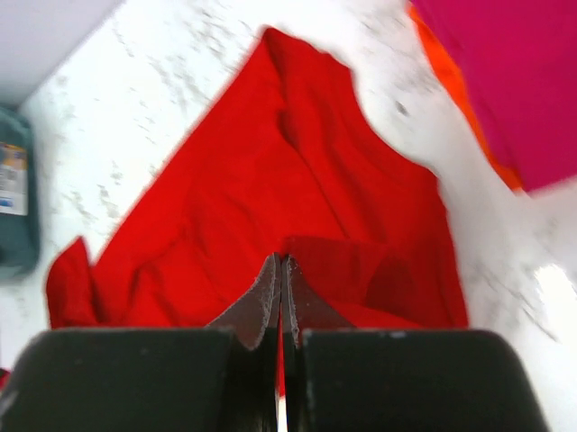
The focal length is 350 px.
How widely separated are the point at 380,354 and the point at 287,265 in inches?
3.92

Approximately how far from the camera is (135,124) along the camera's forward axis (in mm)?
480

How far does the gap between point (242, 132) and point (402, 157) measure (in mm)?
167

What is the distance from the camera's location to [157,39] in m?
0.467

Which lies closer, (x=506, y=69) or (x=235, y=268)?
(x=506, y=69)

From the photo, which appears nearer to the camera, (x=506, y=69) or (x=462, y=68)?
(x=506, y=69)

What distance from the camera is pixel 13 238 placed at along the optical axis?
564 mm

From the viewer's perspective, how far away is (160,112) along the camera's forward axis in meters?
0.453

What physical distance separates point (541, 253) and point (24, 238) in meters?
0.702

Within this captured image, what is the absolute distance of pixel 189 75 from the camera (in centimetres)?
42.8

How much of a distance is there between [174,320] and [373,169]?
28.6 cm

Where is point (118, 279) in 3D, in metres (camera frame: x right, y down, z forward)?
(-0.226, 0.084, 0.470)

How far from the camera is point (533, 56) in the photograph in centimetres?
20.0

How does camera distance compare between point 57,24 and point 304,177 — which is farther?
point 57,24

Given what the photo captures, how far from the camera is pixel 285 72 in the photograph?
13.38 inches

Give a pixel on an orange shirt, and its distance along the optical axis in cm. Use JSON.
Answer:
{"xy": [443, 78], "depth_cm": 26.7}

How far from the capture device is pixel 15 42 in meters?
0.545

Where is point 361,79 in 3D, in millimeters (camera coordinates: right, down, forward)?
(65, -121, 309)
